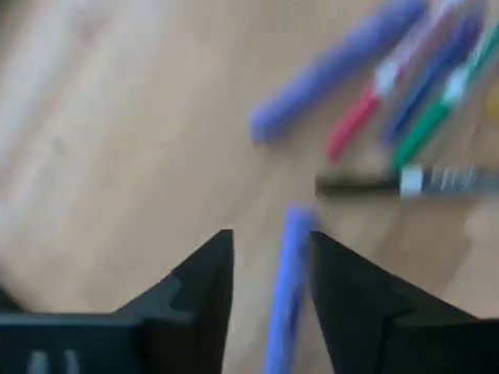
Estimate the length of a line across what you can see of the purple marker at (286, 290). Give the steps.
True size ≈ 1.6 cm
Edges: (276, 289), (303, 293)
Size in pixels = √((303 - 276)² + (293 - 289)²) = 27 px
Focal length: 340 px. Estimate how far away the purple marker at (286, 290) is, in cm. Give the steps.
Distance from the camera = focal length · true size / size in pixels = 340 · 1.6 / 27 = 20.1 cm
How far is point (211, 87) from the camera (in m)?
0.221
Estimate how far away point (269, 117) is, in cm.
19.8
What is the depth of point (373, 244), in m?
0.197
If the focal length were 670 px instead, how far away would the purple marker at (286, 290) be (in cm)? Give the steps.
Distance from the camera = focal length · true size / size in pixels = 670 · 1.6 / 27 = 39.7 cm
